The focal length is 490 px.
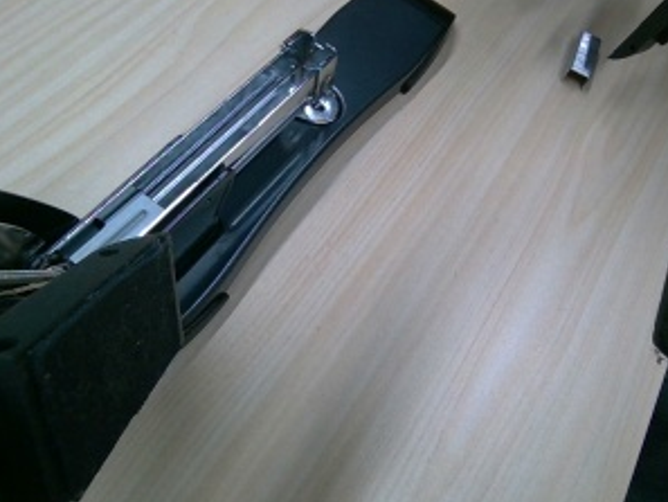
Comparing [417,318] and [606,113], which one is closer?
[417,318]

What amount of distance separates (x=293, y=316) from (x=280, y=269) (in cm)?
2.0

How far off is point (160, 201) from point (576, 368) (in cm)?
17.0

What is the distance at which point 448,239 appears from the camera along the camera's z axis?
8.24 inches

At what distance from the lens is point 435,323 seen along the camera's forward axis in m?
0.194

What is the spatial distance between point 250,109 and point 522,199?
5.11 inches

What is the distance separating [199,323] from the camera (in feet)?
0.588

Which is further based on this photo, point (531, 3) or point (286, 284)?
point (531, 3)

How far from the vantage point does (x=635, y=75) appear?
0.868ft

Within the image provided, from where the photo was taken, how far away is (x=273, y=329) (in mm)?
186

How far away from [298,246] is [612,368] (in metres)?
0.141

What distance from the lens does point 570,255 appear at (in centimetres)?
21.3

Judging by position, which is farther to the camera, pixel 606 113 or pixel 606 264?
pixel 606 113

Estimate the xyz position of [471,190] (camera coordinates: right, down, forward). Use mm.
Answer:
(63, -28, 220)

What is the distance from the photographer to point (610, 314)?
204 millimetres

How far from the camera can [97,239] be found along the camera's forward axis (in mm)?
148

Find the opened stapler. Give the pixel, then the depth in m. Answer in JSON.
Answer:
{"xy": [266, 124], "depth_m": 0.172}

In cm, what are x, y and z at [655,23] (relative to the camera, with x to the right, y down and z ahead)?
(15.4, -11.0, 21.8)
